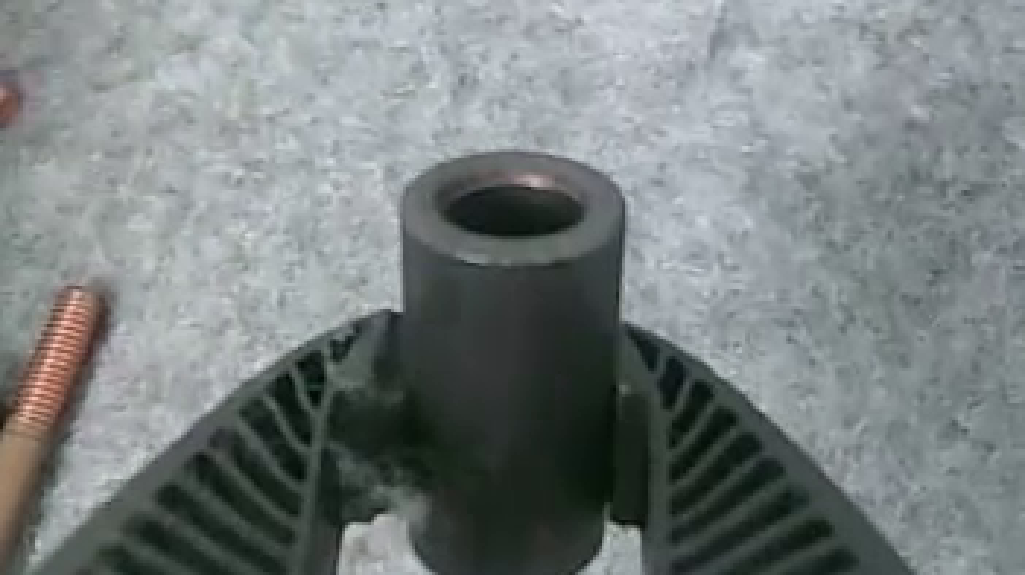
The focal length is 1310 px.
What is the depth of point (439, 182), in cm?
12.2
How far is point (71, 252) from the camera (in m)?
0.267
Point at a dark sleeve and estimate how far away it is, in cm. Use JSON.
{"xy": [512, 287], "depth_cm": 10.9}
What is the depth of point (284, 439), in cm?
10.8
